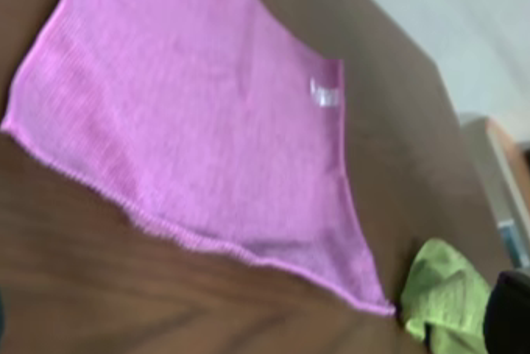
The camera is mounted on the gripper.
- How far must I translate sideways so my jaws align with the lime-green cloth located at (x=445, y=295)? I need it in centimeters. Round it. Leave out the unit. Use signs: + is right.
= +18
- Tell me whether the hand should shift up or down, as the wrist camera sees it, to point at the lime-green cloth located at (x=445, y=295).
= down
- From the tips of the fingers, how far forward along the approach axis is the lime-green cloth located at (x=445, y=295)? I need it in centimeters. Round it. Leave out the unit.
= 26
